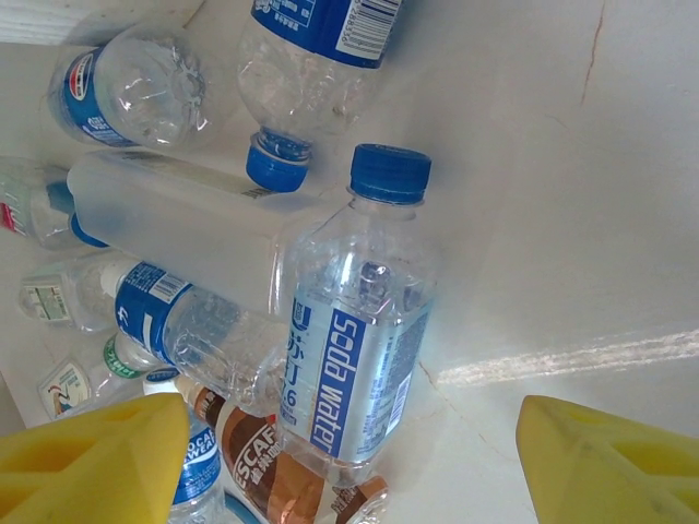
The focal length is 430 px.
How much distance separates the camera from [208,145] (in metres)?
0.272

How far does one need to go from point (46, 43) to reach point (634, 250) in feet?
1.008

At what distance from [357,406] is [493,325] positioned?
7.4 cm

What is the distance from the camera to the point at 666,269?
0.524 feet

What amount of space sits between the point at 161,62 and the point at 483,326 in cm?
20.4

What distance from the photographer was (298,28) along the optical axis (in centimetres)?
15.6

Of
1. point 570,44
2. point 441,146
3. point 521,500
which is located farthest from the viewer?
point 521,500

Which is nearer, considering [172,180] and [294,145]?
[294,145]

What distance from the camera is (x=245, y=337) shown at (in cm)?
22.7

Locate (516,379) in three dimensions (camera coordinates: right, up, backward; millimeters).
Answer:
(80, -56, -203)

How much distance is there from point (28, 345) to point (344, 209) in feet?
1.790

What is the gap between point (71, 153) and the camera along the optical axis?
363 millimetres

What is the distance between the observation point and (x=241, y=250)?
0.668 feet

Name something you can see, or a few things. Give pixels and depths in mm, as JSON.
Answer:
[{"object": "brown-labelled bottle", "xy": [268, 475], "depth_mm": 239}]

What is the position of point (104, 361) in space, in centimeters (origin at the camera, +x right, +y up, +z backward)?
(-18.2, -7.5, -31.9)

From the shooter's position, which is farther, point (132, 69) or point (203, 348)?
point (203, 348)

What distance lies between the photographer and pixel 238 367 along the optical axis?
22.6cm

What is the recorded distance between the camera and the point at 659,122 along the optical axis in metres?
0.150
